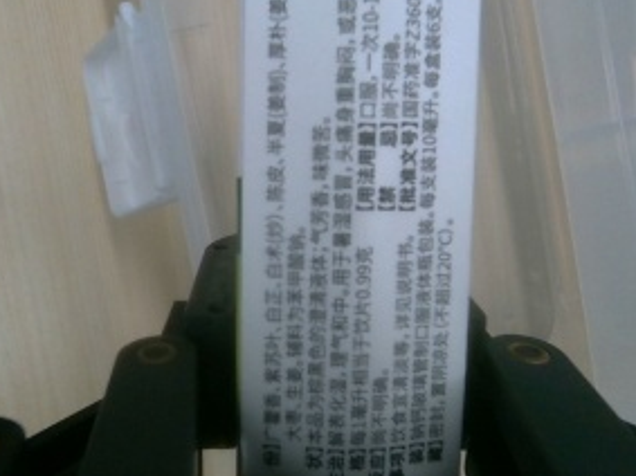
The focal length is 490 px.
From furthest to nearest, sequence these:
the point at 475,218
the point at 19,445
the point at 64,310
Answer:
1. the point at 475,218
2. the point at 64,310
3. the point at 19,445

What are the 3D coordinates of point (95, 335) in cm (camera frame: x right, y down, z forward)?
(-12.1, 5.3, 25.4)

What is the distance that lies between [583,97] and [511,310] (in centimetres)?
12.9

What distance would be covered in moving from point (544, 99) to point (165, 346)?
0.925ft

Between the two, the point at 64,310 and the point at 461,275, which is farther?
the point at 64,310

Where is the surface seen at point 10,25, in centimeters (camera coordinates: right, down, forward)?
(-15.9, -11.0, 23.6)

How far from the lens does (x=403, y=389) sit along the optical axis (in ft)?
0.228

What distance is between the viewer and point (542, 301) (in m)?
0.300

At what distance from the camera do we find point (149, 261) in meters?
0.257

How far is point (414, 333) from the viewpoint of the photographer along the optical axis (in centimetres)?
6.9

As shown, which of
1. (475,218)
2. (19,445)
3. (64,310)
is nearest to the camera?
(19,445)

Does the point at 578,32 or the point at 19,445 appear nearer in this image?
the point at 19,445

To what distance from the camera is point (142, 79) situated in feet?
0.517

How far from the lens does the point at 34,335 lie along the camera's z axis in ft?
0.813

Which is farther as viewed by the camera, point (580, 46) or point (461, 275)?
point (580, 46)

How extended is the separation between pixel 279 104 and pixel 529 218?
0.263m

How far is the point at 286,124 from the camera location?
6.4 centimetres

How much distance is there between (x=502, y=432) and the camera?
0.222 ft

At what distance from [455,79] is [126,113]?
5.88 inches

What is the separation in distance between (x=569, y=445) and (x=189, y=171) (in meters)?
0.137

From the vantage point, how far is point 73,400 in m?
0.254

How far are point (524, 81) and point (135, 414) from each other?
0.951 ft

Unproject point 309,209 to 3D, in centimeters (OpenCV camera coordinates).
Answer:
(-0.1, -0.4, 6.5)
